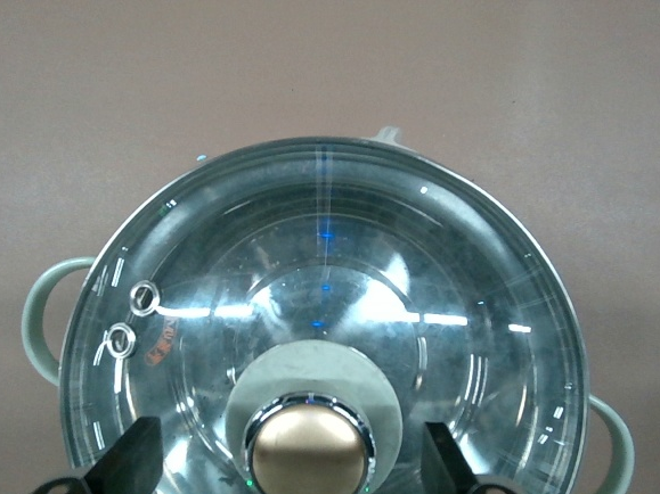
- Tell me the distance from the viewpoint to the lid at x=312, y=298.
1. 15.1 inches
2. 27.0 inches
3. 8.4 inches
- 3
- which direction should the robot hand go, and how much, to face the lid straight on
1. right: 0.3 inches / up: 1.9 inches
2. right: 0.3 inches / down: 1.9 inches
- 1
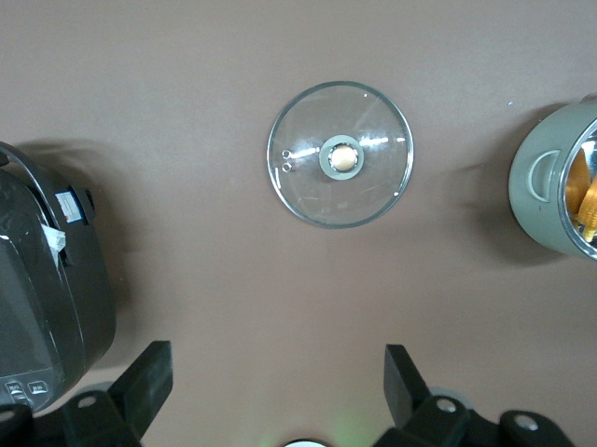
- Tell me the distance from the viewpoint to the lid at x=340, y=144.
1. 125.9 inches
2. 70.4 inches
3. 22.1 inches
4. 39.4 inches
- 3
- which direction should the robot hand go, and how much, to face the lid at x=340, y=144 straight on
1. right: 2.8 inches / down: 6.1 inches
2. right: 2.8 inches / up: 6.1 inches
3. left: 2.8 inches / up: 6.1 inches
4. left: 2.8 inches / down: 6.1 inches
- 2
